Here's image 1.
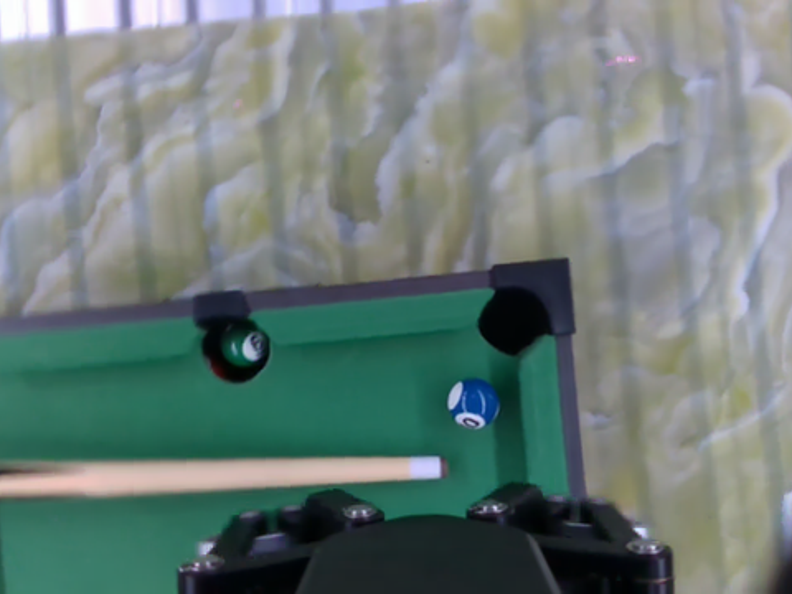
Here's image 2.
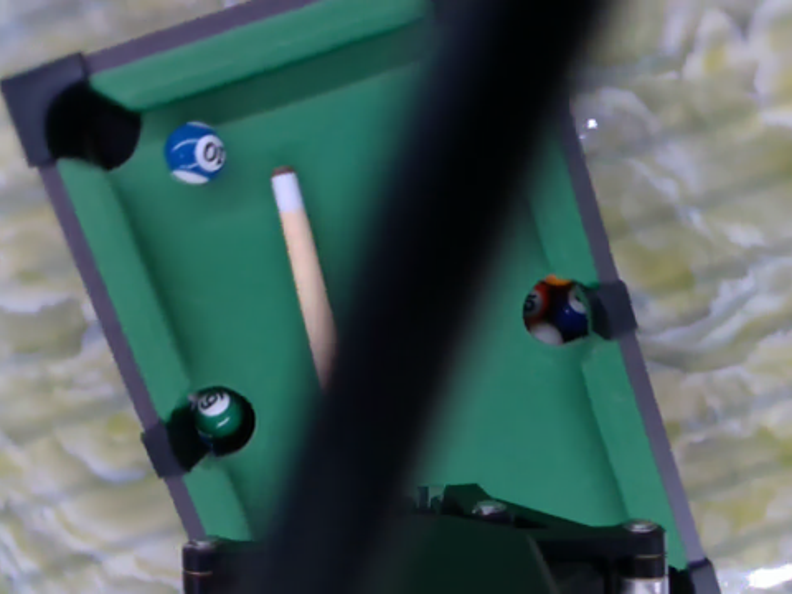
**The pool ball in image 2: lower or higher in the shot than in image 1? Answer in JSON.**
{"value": "higher"}

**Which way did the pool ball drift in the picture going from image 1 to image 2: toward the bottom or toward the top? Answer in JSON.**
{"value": "toward the top"}

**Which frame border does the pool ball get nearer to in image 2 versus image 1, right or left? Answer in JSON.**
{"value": "left"}

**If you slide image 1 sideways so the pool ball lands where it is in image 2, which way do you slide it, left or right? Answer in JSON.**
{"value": "left"}

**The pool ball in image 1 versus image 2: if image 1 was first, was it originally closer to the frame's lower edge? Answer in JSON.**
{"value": "yes"}

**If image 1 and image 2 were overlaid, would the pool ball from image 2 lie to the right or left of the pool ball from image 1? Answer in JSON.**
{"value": "left"}

